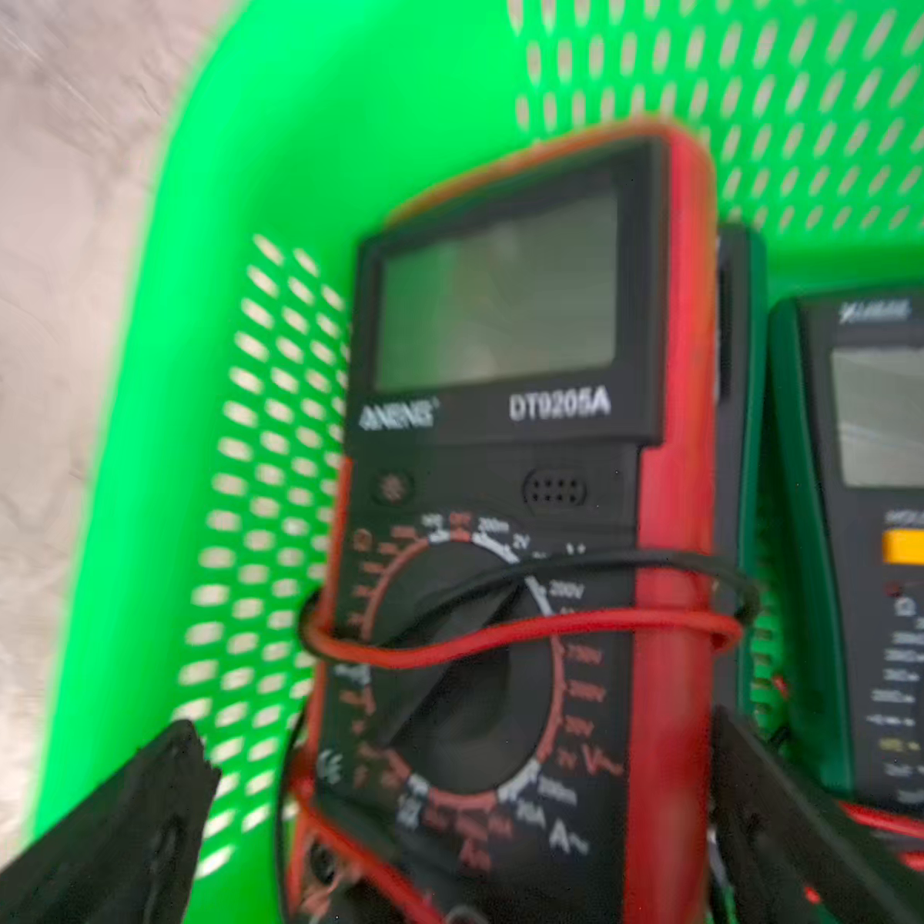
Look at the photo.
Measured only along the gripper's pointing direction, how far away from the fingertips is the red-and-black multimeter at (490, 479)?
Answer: about 0.031 metres
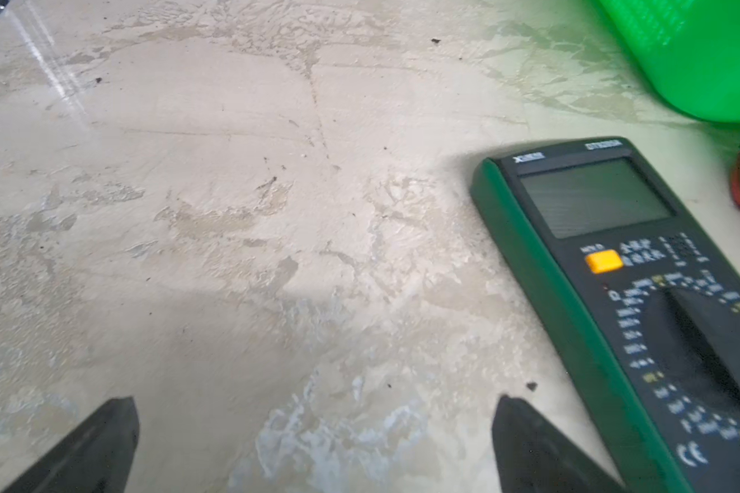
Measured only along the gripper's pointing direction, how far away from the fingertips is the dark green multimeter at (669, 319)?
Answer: about 0.050 metres
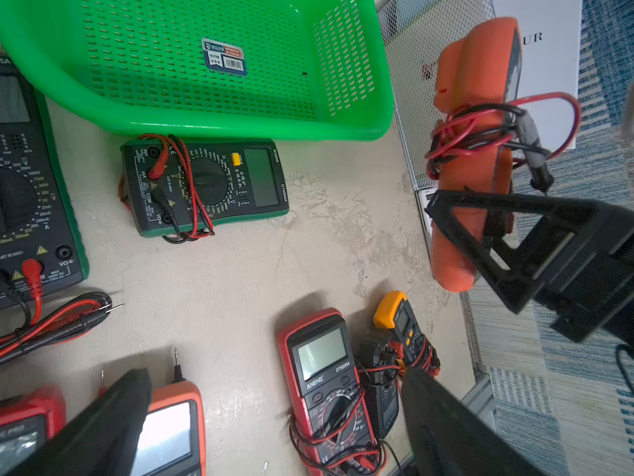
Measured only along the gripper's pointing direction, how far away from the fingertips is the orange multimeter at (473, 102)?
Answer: about 0.141 metres
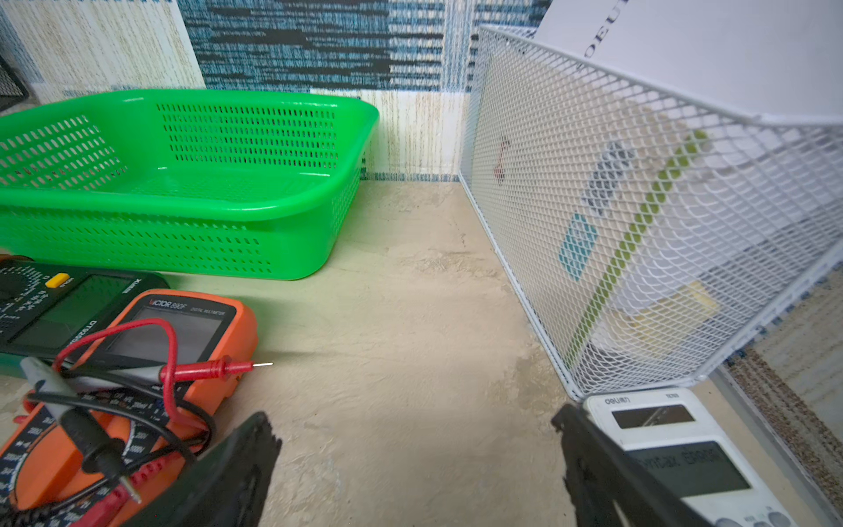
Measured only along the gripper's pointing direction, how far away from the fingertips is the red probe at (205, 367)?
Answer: about 0.058 metres
